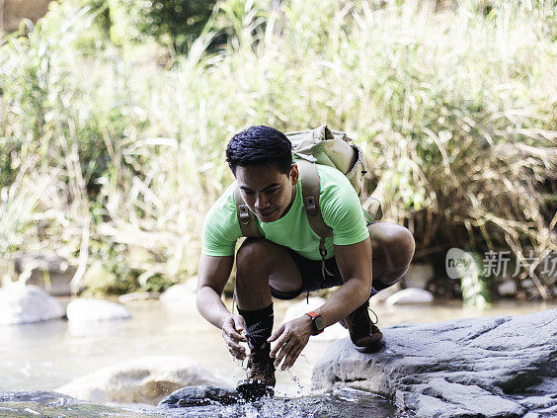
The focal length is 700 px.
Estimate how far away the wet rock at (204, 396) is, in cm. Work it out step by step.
Edges: (159, 402), (240, 398)
Actual size: about 33.5 cm
Apparent size = sqrt((240 - 159)^2 + (402 - 398)^2) = 81 px
Distance = focal length * actual size / apparent size = 700 * 33.5 / 81 = 289.5 cm
